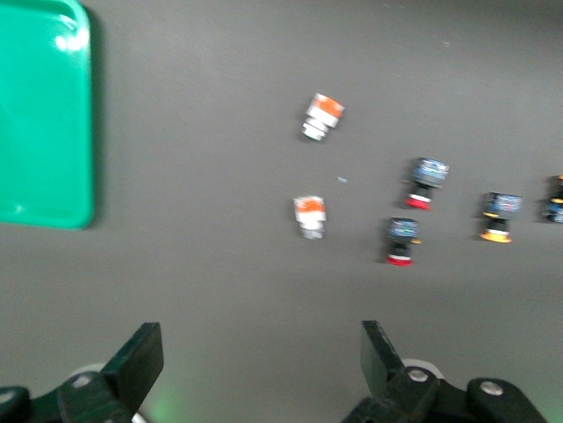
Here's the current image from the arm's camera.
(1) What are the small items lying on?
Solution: They are on a plain grey surface.
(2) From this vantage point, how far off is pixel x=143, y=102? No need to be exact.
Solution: 51 centimeters.
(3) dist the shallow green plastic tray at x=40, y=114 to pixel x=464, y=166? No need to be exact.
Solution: 67 centimeters.
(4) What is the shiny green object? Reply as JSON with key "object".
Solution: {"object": "tray"}
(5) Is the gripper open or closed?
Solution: The gripper is open.
